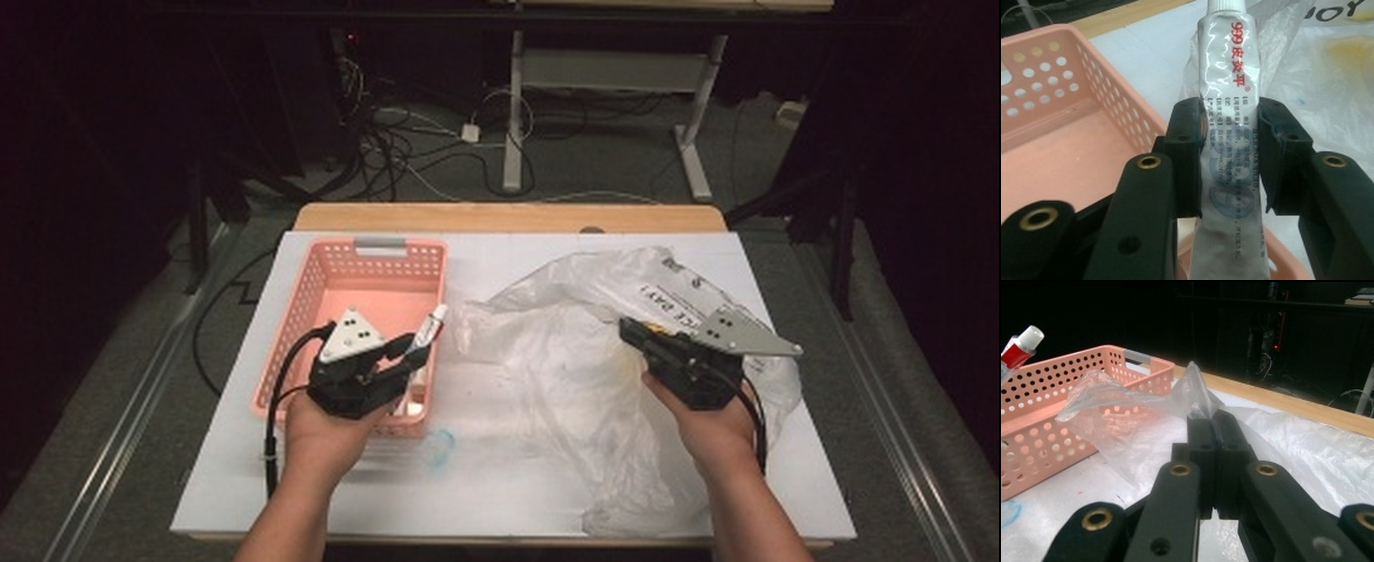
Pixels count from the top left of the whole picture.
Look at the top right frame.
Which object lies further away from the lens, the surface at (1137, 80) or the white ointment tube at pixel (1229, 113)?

surface at (1137, 80)

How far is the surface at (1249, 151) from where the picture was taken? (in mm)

93

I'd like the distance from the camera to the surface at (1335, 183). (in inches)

2.5

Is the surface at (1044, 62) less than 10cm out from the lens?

no

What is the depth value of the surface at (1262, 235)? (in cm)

8.8

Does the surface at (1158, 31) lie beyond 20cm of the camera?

yes

